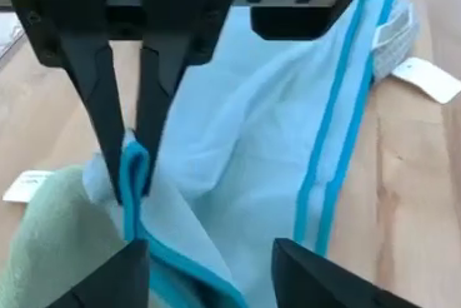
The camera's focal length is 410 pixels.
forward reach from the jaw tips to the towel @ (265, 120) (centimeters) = 21.3
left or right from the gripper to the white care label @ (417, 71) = right
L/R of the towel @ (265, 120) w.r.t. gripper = right
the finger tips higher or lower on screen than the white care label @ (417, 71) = lower
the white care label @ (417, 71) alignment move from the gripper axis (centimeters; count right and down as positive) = (19.1, -3.3)
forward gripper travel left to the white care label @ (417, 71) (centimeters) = 25.2
